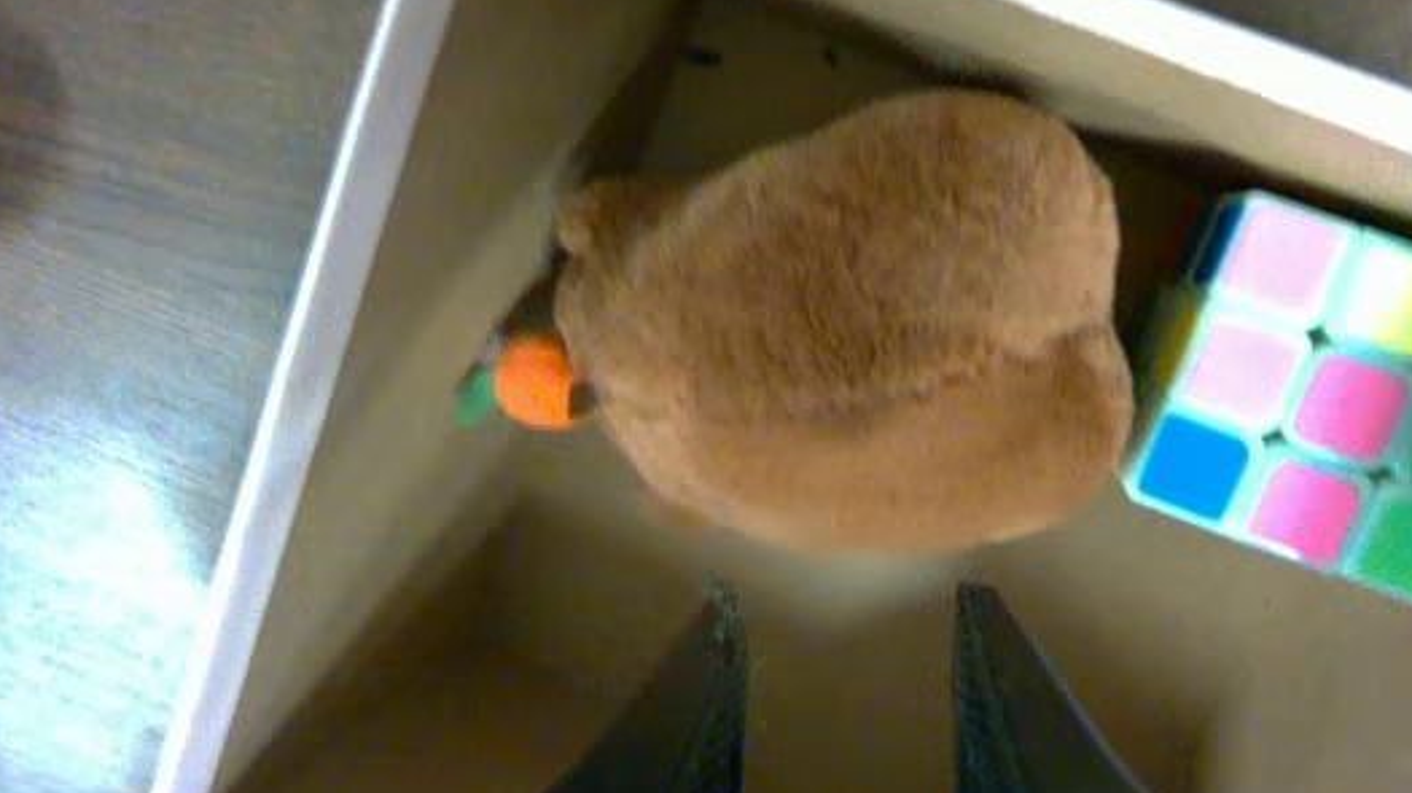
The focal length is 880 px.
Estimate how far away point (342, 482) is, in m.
0.150
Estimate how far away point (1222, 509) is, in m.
0.150
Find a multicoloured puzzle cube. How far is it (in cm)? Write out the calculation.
Pixel: (1354, 361)
Endpoints: (1285, 554), (1399, 240)
Size in the image = √((1399 − 1285)² + (554 − 240)²) = 334 px
Actual size ≈ 5.5 cm
Depth = focal length × actual size / size in the image = 880 × 5.5 / 334 = 14.5 cm
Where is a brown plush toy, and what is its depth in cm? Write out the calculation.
Pixel: (835, 310)
Endpoints: (594, 385), (1112, 287)
Size in the image = √((1112 − 594)² + (385 − 287)²) = 527 px
Actual size ≈ 8.9 cm
Depth = focal length × actual size / size in the image = 880 × 8.9 / 527 = 14.9 cm
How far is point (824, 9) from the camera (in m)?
0.172
